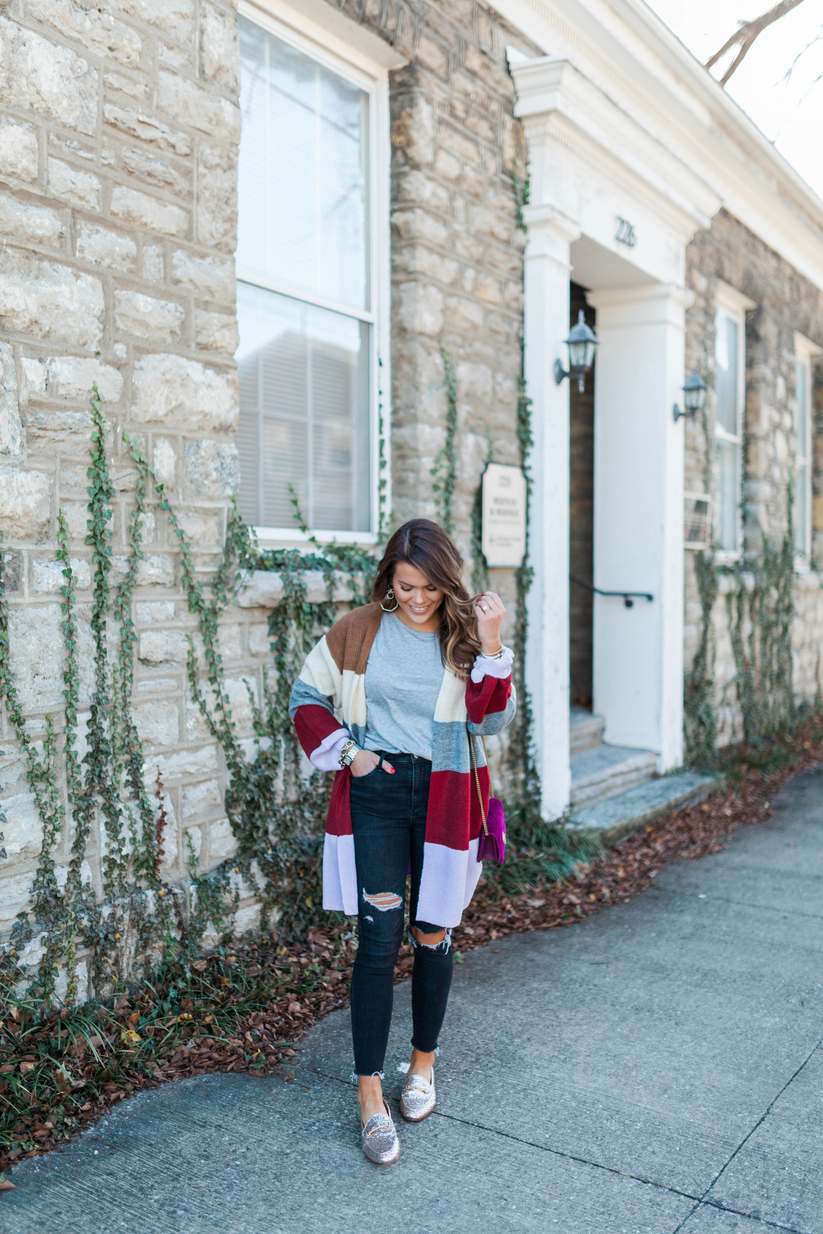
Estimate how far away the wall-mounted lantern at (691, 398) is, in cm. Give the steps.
Edges: (698, 373), (675, 420)
Physical span: about 36.5 cm
Apparent span = sqrt((698 - 675)^2 + (420 - 373)^2) = 52 px
Focal length: about 1010 px
Distance from the camera = focal length * physical span / apparent span = 1010 * 36.5 / 52 = 708.9 cm
